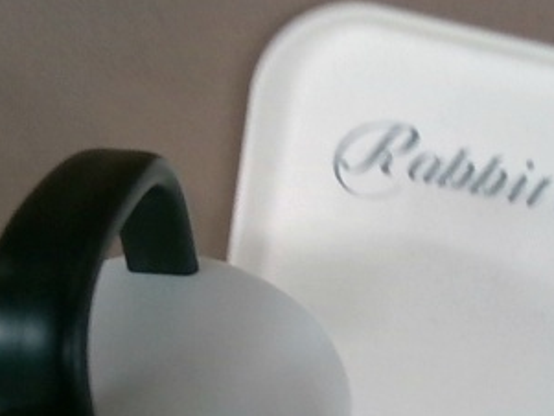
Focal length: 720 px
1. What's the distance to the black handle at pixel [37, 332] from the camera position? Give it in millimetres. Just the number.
106
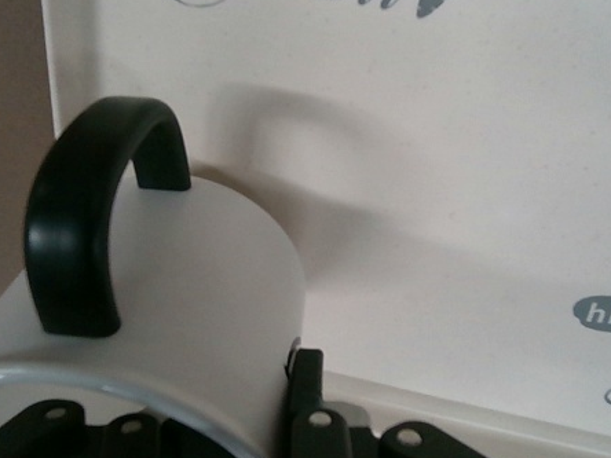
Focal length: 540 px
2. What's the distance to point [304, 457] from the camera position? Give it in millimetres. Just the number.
104
